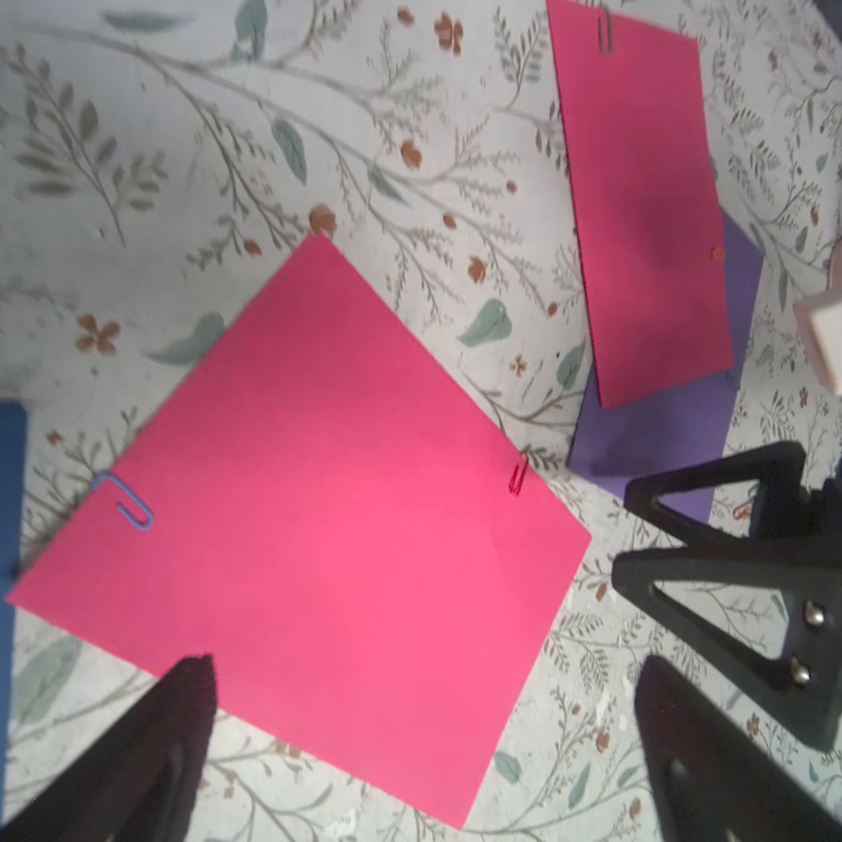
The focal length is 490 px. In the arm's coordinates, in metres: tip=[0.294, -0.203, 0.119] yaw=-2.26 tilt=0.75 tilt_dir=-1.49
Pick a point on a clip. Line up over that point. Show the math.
Clip: pixel (604, 33)
Spot straight below the gripper: (262, 552)
Error right in the picture ≈ 0.193 m
Error up in the picture ≈ 0.252 m
Picture right, in the arm's axes = (cos(yaw), sin(yaw)) = (cos(-2.26), sin(-2.26)) = (-0.636, -0.772)
Picture up, in the arm's axes = (-sin(yaw), cos(yaw)) = (0.772, -0.636)
Move = error right × picture right + error up × picture up = 0.193 × (-0.636, -0.772) + 0.252 × (0.772, -0.636) = (0.072, -0.309) m
Target = tip + move = (0.294, -0.203) + (0.072, -0.309) = (0.366, -0.512) m
Length of the move = √(0.072² + (-0.309)²) = 0.317 m
Lined up already (within 0.02 m)? 0.317 ≥ 0.02, so no
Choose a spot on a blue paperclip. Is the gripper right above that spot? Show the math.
Blue paperclip: pixel (127, 502)
Spot straight below the gripper: (262, 552)
Error right in the picture ≈ -0.042 m
Error up in the picture ≈ 0.021 m
Picture right, in the arm's axes = (cos(yaw), sin(yaw)) = (cos(-2.26), sin(-2.26)) = (-0.636, -0.772)
Picture up, in the arm's axes = (-sin(yaw), cos(yaw)) = (0.772, -0.636)
Move = error right × picture right + error up × picture up = -0.042 × (-0.636, -0.772) + 0.021 × (0.772, -0.636) = (0.043, 0.019) m
Target = tip + move = (0.294, -0.203) + (0.043, 0.019) = (0.337, -0.184) m
Length of the move = √(0.043² + 0.019²) = 0.047 m
Lined up (within 0.02 m)? 0.047 ≥ 0.02, so no
